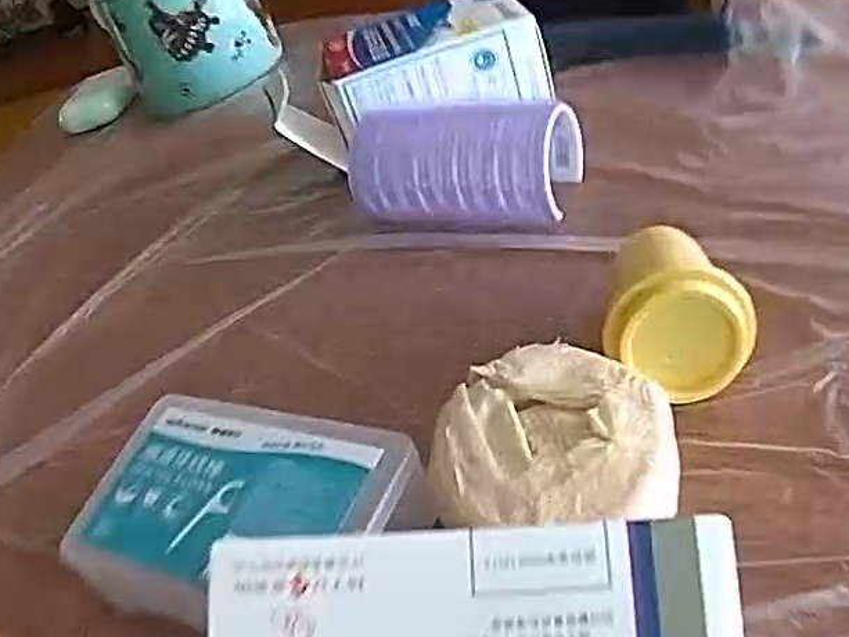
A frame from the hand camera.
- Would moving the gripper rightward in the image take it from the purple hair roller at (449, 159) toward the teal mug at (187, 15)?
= no
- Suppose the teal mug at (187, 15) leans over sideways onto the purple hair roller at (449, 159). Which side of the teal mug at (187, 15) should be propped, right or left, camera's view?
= right
